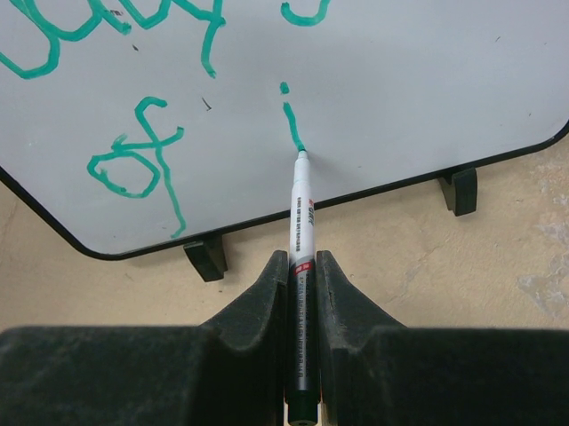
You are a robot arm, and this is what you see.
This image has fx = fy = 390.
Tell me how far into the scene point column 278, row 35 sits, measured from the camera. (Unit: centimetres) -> 15.9 cm
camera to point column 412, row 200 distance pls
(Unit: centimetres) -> 24.6 cm
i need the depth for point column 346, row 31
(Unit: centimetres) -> 16.0 cm
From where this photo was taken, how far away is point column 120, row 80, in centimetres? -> 16.5 cm
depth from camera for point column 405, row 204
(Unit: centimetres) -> 24.6 cm
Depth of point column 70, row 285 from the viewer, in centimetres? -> 27.1 cm
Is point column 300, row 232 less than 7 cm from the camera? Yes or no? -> no
